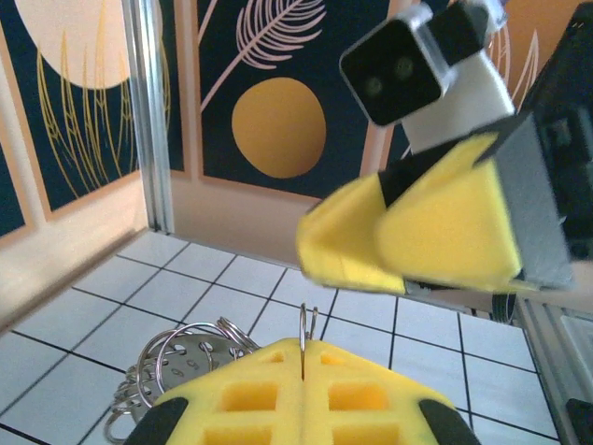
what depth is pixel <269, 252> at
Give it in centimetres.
78.0 cm from the camera.
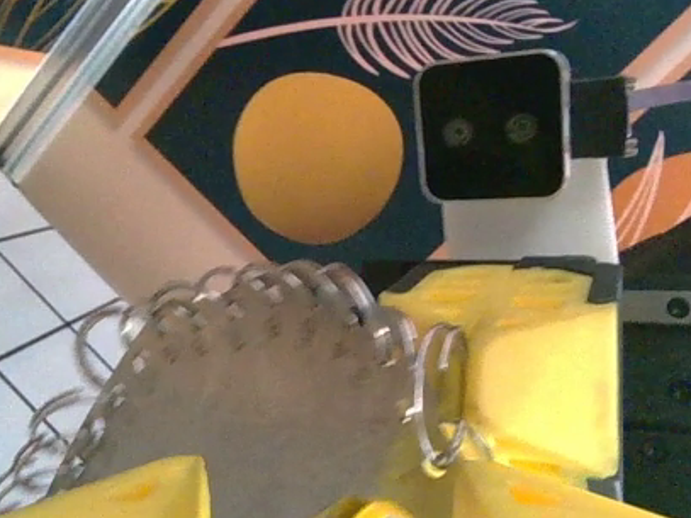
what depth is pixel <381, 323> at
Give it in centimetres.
11.5 cm from the camera.
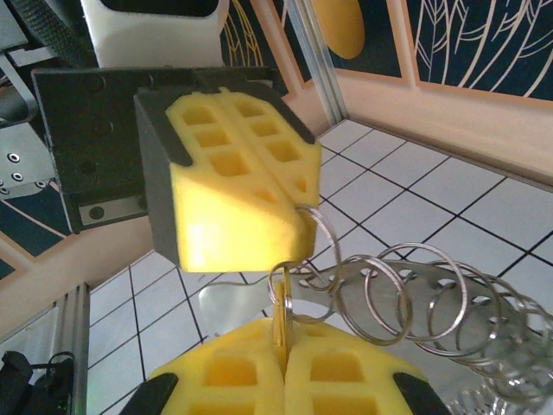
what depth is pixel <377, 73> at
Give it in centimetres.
65.6 cm from the camera.
